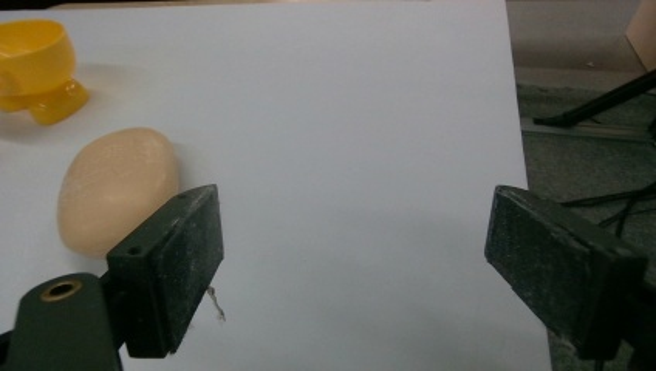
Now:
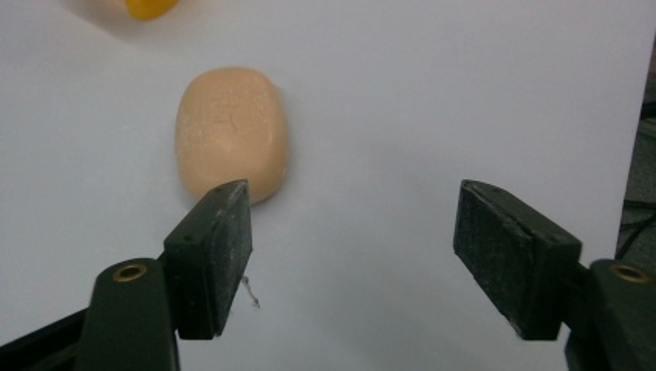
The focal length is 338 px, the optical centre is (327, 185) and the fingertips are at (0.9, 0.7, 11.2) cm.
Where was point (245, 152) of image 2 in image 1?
[127, 192]
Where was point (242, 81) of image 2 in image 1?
[128, 136]
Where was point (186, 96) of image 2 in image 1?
[72, 164]
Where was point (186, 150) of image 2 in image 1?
[64, 206]
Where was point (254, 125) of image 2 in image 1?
[136, 167]
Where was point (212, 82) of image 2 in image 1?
[99, 144]
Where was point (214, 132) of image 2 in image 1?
[93, 182]
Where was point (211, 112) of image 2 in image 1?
[92, 166]
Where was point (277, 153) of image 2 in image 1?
[166, 187]
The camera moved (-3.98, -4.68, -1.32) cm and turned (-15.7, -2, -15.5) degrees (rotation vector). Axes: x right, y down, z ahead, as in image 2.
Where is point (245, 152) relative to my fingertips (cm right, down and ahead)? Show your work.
Same point in image 1: (127, 192)
Lens distortion: small
Without the rotation = (127, 192) rotated by (15.7, 2, 15.5) degrees = (150, 44)
Parallax in y = 44 − 152 = -108 px
Pixels from centre = 44 − 185 = -141 px
Depth = (focal length × move down − pixels from centre × move ahead) / parallax = (338 × (-4.68) − (-141) × (-1.32)) / (-108) = (-1581.84 − 186.12) / (-108) = -1767.96 / (-108) = 16.4 cm
Right of the camera = (x − centre x) × depth / focal length = (245 − 327) × 16.4 / 338 = -4.0 cm
Down from the camera = (y − centre y) × depth / focal length = (152 − 185) × 16.4 / 338 = -1.6 cm
Offset = (right, down, depth) − fingertips = (-4.0, -1.6, 16.4) − (0.9, 0.7, 11.2) = (-4.9, -2.3, 5.2) cm
Between the fingers? no
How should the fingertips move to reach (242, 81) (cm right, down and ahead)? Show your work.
Same point in image 1: (128, 136)
Lens distortion: small
Without the rotation = (128, 136) rotated by (15.7, 2, 15.5) degrees = (159, -19)
Parallax in y = -19 − 81 = -100 px
Pixels from centre = -19 − 185 = -204 px
Depth = (focal length × move down − pixels from centre × move ahead) / parallax = (338 × (-4.68) − (-204) × (-1.32)) / (-100) = (-1581.84 − 269.28) / (-100) = -1851.12 / (-100) = 18.5 cm
Right of the camera = (x − centre x) × depth / focal length = (242 − 327) × 18.5 / 338 = -4.7 cm
Down from the camera = (y − centre y) × depth / focal length = (81 − 185) × 18.5 / 338 = -5.7 cm
Offset = (right, down, depth) − fingertips = (-4.7, -5.7, 18.5) − (0.9, 0.7, 11.2) = (-5.6, -6.4, 7.3) cm
Between the fingers? no
